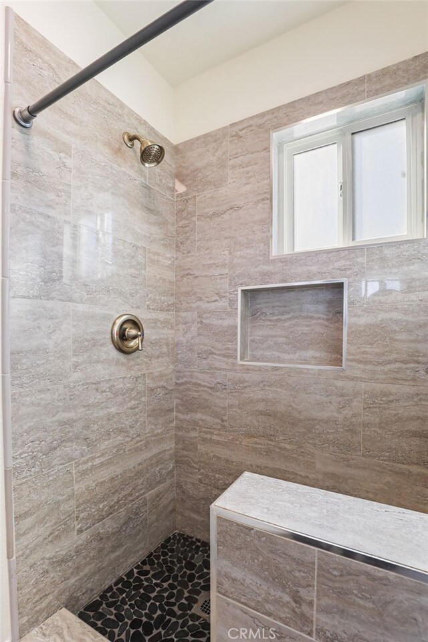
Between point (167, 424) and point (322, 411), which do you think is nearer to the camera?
point (322, 411)

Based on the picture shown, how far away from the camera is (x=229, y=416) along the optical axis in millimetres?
1720

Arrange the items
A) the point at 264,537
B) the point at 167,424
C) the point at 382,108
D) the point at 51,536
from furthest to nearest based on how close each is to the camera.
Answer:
the point at 167,424, the point at 382,108, the point at 51,536, the point at 264,537

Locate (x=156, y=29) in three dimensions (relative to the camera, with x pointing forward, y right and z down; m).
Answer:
(0.75, -0.14, -0.69)

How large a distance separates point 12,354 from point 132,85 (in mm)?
1464

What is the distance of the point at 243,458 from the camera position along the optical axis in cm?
167

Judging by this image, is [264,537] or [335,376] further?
[335,376]

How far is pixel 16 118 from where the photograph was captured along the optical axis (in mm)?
1097

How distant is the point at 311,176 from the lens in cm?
166

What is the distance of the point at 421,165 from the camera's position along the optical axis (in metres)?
1.39

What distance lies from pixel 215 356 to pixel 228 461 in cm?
57

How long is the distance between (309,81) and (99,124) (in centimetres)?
102

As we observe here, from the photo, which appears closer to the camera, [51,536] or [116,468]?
[51,536]

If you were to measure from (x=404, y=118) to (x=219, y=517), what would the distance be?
182 centimetres

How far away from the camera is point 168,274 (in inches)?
73.1

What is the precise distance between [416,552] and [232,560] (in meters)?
0.52

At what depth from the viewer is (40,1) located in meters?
1.18

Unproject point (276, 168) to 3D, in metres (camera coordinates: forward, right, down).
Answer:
(1.65, 0.33, -0.80)

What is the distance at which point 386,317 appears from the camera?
1338 mm

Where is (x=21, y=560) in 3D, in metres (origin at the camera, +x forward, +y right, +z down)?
(1.10, -0.68, 0.84)

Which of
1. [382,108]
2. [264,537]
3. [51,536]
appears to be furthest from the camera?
[382,108]

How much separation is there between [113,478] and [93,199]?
1285 mm

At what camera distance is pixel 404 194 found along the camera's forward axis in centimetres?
144
